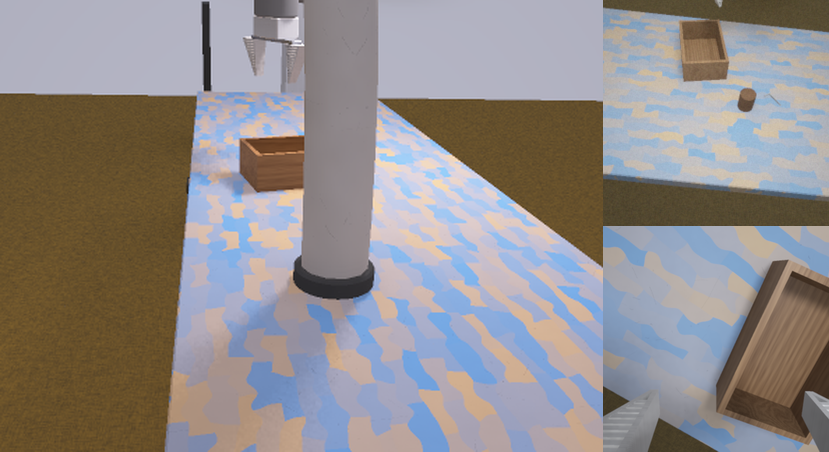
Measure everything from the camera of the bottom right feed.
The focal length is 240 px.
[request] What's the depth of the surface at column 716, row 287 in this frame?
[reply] 10.5 inches
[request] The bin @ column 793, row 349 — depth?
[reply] 11.2 inches
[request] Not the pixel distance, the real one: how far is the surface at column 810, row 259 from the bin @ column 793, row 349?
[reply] 4.0 inches
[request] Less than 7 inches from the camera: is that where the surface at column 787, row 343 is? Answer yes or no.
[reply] No
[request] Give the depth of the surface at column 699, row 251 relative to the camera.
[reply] 10.0 inches
